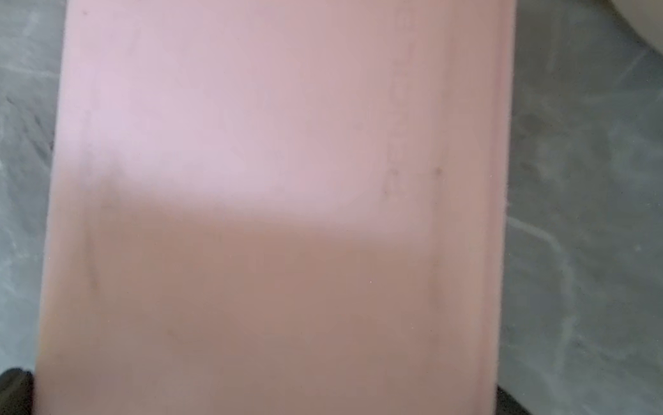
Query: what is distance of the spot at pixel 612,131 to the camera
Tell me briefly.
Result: From where the picture was taken, the spot at pixel 612,131 is about 12.9 cm away.
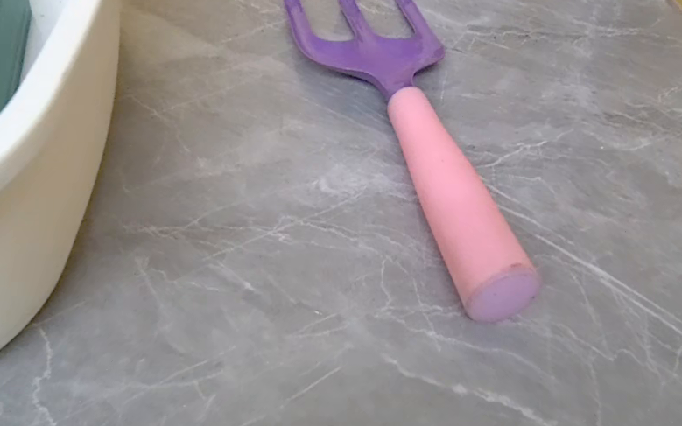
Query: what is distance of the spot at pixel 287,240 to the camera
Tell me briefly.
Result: From where the picture was taken, the spot at pixel 287,240 is about 22.1 cm away.
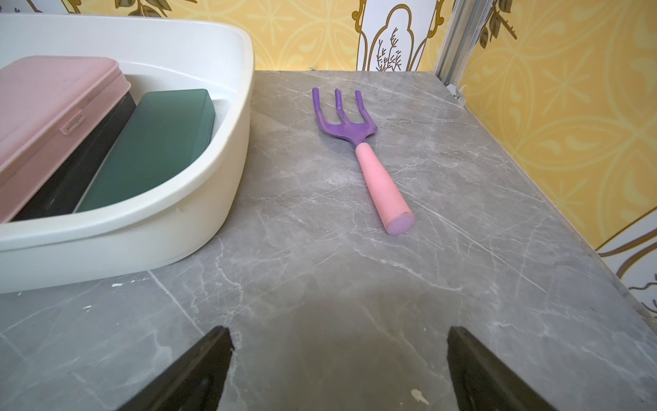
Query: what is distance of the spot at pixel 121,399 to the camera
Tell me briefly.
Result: From where the picture was taken, the spot at pixel 121,399 is about 13.0 cm away.
